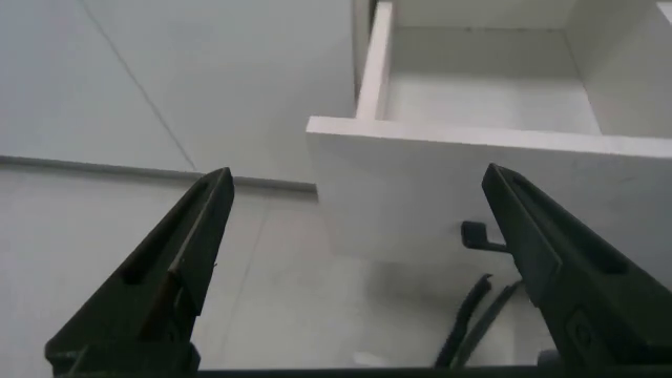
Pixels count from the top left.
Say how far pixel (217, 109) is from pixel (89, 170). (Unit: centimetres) 61.0 cm
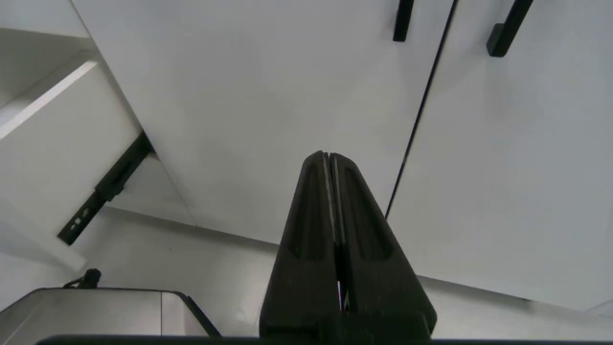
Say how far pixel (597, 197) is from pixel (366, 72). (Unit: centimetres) 34.4 cm
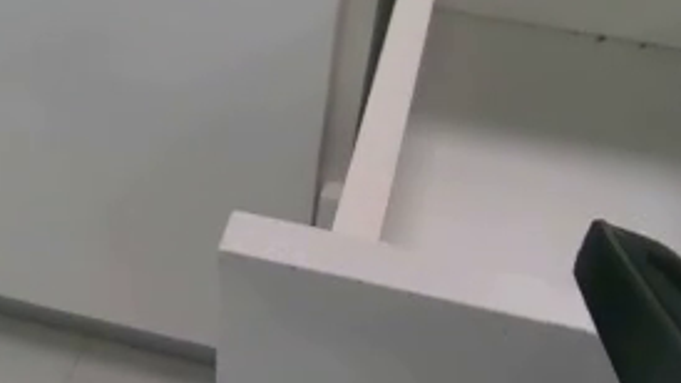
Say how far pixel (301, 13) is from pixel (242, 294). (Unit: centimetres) 27.3 cm
